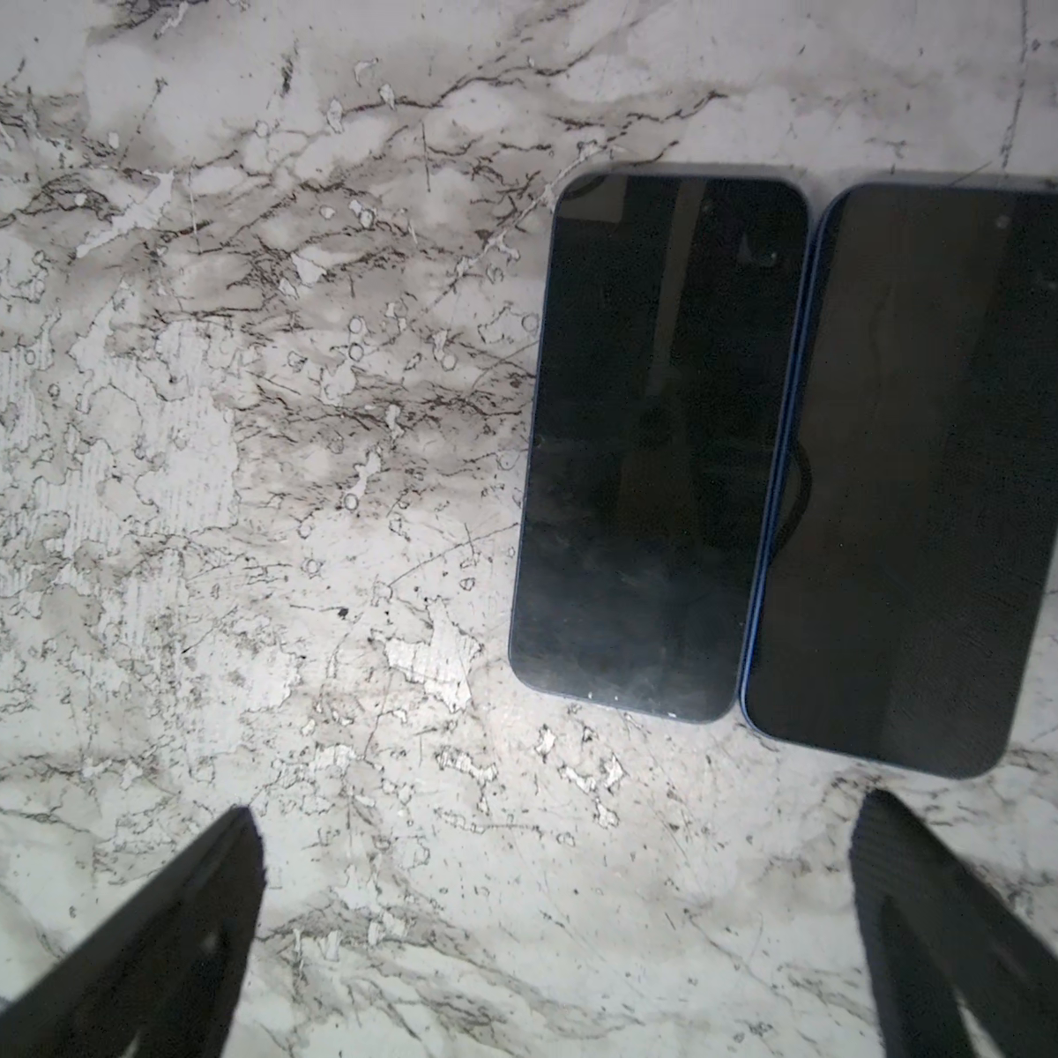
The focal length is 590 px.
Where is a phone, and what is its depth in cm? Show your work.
Location: (674, 255)
Edges: (533, 426), (772, 454)
Apparent span = √((772 - 533)² + (454 - 426)²) = 241 px
True span ≈ 7.0 cm
Depth = focal length × true span / apparent span = 590 × 7.0 / 241 = 17.1 cm
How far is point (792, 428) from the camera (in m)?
0.17
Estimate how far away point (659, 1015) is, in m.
0.20
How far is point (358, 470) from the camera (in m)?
0.20
